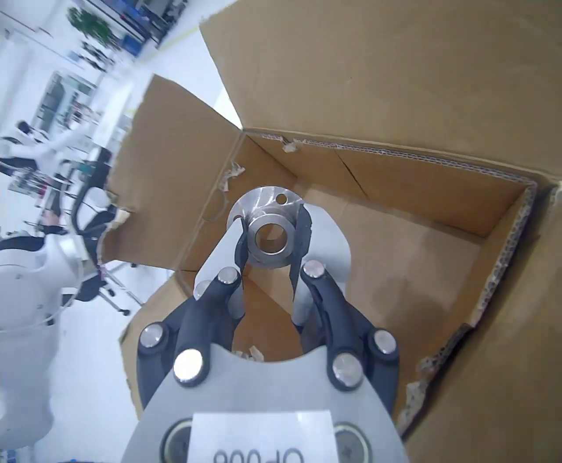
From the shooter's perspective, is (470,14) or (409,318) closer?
(470,14)

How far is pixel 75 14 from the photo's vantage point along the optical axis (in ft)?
11.912

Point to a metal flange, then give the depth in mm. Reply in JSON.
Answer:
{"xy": [258, 204], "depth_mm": 136}

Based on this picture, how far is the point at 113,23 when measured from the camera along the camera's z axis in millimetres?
3921

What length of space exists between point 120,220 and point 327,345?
0.860 feet

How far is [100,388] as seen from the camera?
1.927 metres

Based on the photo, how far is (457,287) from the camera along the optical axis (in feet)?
0.740

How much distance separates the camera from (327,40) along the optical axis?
5.28 inches

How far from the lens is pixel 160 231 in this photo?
275mm

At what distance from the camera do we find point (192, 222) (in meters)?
0.297

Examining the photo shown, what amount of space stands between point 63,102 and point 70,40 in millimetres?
1389

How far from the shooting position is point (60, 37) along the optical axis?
12.740 feet

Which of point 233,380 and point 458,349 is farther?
point 458,349

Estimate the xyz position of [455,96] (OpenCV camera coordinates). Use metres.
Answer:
(0.099, -0.070, 0.107)

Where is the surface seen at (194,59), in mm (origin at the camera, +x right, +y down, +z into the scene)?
(-1003, -2061, 2547)

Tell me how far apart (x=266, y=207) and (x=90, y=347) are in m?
3.314

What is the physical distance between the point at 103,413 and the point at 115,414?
0.238 m

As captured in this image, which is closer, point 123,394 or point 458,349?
point 458,349
